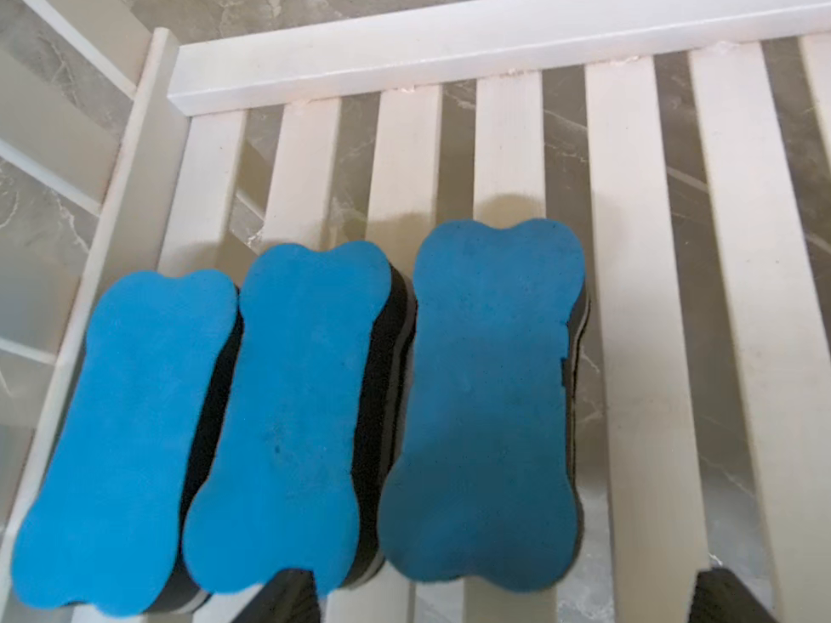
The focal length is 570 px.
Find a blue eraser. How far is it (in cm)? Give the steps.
Position in the image: (479, 504)
Edges: (407, 402), (570, 406)
Size in the image = √((570 − 407)² + (406 − 402)²) = 163 px
Physical size ≈ 3.4 cm
Distance from the camera = focal length × physical size / size in the image = 570 × 3.4 / 163 = 11.9 cm
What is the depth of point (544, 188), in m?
0.158
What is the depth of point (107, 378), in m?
0.136
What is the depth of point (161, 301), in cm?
14.2
